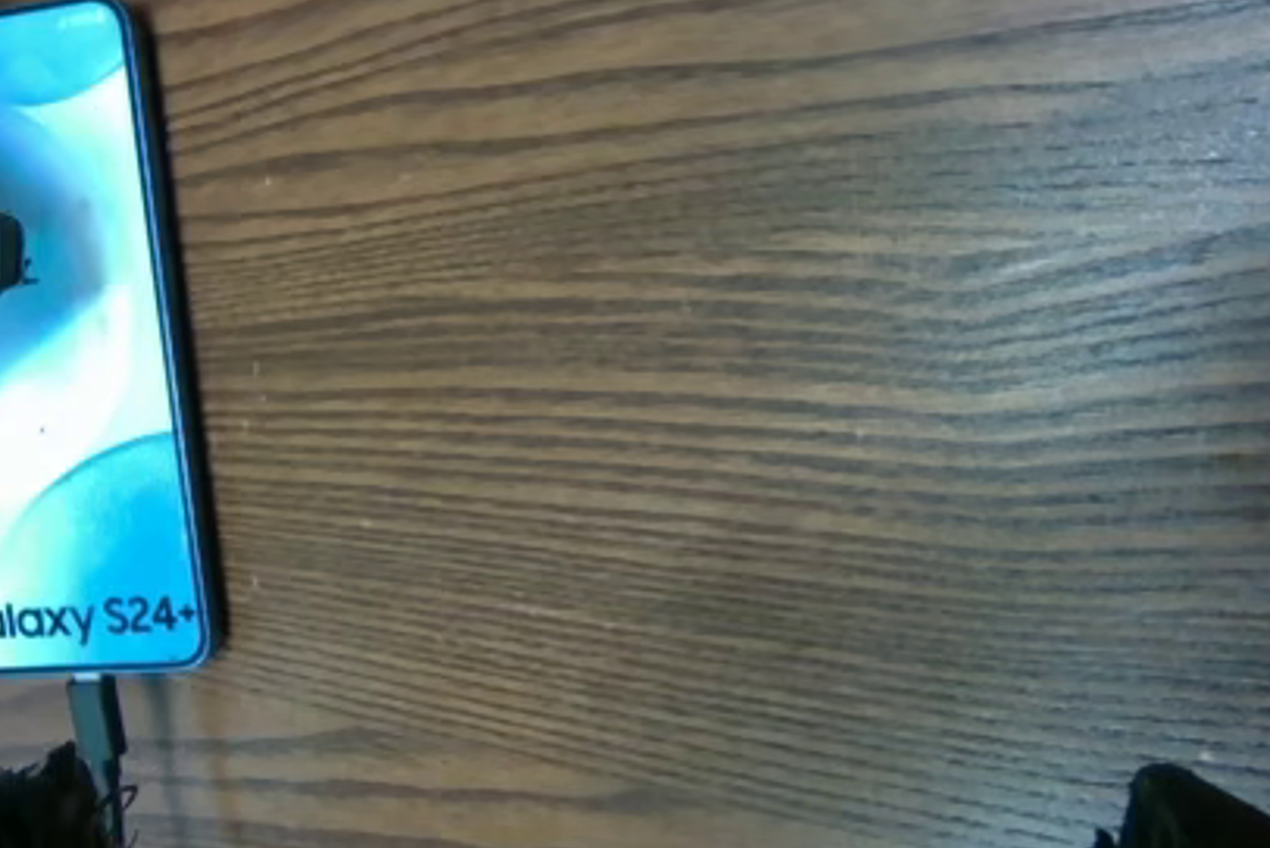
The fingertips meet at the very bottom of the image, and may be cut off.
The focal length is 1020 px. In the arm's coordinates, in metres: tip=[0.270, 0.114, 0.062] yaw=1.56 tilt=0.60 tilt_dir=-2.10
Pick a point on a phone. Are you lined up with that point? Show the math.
Phone: at (4, 98)
Going straight down, the gripper lands at: (877, 609)
Error right in the picture: about -0.207 m
Error up in the picture: about 0.094 m
Picture right, in the arm's axes = (cos(yaw), sin(yaw)) = (cos(1.56), sin(1.56)) = (0.011, 1.000)
Picture up, in the arm's axes = (-sin(yaw), cos(yaw)) = (-1.000, 0.011)
Move = error right * picture right + error up * picture up = -0.207 * (0.011, 1.000) + 0.094 * (-1.000, 0.011) = (-0.096, -0.206) m
New position = tip + move = (0.270, 0.114) + (-0.096, -0.206) = (0.174, -0.092) m
Length of the move = sqrt((-0.096)^2 + (-0.206)^2) = 0.227 m
Lined up (within 0.02 m)? 0.227 >= 0.02, so no
